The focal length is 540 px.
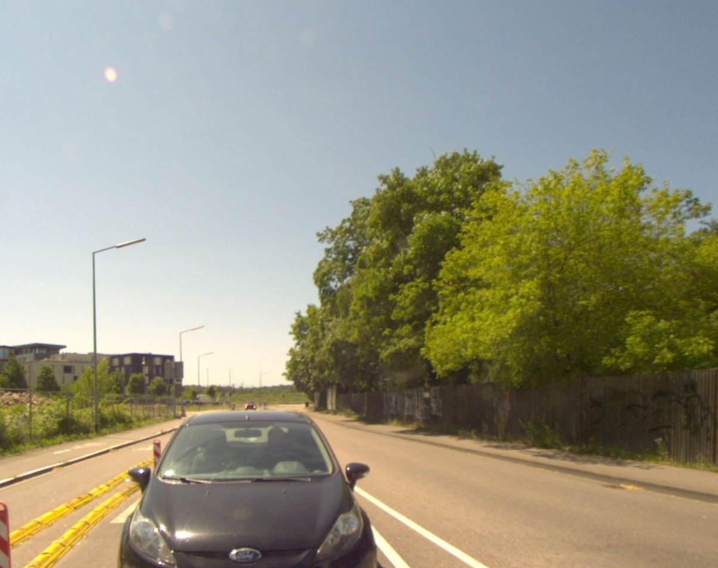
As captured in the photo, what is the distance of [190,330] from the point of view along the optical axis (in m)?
51.4

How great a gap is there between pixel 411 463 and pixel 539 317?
528 centimetres

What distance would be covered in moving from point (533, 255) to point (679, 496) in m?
7.61

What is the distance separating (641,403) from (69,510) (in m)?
13.0

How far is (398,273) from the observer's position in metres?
24.1

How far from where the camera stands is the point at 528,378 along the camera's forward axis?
17.7 metres

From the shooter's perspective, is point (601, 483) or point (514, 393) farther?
point (514, 393)

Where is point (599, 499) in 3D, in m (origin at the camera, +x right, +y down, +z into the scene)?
(4.10, 3.76, 9.71)

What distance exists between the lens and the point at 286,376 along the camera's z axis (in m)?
65.8

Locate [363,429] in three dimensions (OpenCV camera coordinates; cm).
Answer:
(15, 742, 2737)

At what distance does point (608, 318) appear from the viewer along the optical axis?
15.5m

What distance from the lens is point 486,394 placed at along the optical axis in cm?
2120

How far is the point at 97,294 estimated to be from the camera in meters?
23.1

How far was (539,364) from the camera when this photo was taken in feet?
52.1

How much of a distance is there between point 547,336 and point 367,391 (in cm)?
2778

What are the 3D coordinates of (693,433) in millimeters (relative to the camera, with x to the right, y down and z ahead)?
(7015, 3303, 12645)

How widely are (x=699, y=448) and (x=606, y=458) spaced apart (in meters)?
2.20

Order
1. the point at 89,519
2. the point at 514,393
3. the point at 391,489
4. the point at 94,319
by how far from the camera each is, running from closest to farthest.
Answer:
1. the point at 89,519
2. the point at 391,489
3. the point at 514,393
4. the point at 94,319

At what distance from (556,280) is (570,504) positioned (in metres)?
7.67

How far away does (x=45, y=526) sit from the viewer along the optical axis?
5960mm

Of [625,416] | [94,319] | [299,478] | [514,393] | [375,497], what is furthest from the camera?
[94,319]

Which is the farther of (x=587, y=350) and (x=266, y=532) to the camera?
(x=587, y=350)

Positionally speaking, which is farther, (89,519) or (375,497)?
(375,497)
